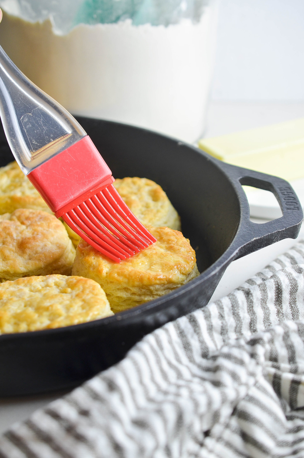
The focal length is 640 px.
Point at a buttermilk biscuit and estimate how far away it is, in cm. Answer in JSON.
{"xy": [140, 270], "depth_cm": 32.1}
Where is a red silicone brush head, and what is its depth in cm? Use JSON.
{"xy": [109, 225], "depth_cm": 32.7}
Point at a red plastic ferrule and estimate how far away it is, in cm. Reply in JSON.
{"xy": [71, 176], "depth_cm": 31.9}
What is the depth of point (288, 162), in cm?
47.9
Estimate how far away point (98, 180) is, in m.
0.324
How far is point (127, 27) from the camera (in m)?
0.428
